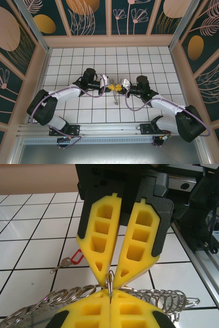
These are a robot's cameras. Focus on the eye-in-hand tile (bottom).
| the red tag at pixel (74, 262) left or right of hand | left |
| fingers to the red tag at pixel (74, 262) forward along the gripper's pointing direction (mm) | 191 |
